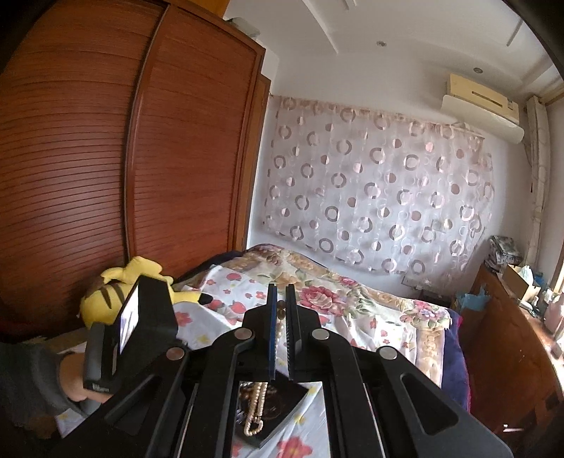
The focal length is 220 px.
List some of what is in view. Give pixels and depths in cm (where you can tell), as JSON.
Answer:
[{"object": "yellow plush toy", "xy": [116, 292], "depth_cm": 57.3}, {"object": "wooden wardrobe", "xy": [106, 159], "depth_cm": 58.2}, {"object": "pearl necklace", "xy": [256, 405]}, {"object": "box", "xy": [279, 405], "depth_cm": 29.0}]

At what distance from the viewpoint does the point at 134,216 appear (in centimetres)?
75.5

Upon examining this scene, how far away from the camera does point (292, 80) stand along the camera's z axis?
1.85m

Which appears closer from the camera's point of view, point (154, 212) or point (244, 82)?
point (154, 212)

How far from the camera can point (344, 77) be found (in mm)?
1616

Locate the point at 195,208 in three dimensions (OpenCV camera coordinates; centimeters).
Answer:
(-44.7, -15.4, 106.3)

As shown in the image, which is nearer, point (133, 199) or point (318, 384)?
point (318, 384)

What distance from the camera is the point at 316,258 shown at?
7.163 feet

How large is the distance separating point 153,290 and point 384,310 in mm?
1157

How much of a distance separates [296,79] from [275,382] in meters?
2.45

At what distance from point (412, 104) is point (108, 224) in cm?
230.5

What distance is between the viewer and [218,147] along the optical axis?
3.476 feet

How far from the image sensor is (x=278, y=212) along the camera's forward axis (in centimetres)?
228.3

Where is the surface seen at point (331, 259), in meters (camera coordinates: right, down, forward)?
(0.503, 0.221, 2.117)

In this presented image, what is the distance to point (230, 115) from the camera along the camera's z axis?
104.5 centimetres

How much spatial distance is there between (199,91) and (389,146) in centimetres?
155.9

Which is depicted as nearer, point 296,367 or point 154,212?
point 296,367

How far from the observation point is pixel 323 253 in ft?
7.03
